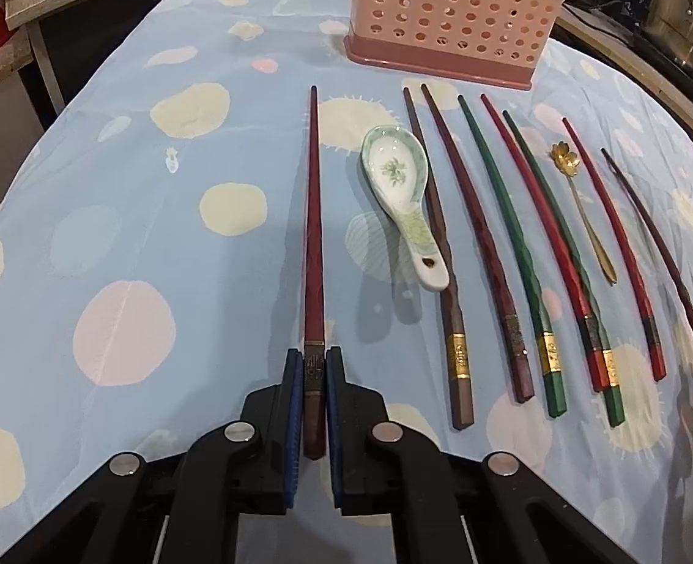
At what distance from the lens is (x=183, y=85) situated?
0.729ft

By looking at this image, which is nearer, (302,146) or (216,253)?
(216,253)

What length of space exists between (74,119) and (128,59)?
8.8 cm

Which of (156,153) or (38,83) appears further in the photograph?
(38,83)

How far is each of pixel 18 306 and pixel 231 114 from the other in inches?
6.60

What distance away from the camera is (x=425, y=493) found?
0.057 meters

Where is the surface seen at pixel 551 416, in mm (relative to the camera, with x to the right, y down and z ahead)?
(94, 61, 145)

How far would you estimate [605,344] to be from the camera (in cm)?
16.4

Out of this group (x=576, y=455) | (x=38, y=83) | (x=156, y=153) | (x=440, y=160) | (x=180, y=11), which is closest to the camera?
(x=576, y=455)

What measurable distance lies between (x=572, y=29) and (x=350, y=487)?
30.58 inches

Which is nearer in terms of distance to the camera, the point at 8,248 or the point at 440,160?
the point at 8,248

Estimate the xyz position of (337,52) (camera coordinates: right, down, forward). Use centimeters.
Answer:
(-0.4, -19.8, 28.3)

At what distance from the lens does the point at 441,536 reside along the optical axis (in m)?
0.047

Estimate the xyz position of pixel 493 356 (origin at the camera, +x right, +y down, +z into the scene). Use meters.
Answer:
(0.066, 0.033, 0.158)

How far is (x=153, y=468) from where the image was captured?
2.45 inches

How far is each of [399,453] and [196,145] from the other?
7.67 inches

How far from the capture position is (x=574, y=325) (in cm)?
17.3

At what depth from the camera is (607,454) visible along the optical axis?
0.136m

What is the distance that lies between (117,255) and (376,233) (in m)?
0.126

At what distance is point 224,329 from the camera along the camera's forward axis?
0.474ft

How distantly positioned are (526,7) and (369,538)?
36.9 centimetres

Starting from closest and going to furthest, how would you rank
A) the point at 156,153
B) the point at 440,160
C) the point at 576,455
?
the point at 576,455, the point at 156,153, the point at 440,160

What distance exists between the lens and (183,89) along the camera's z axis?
0.219m
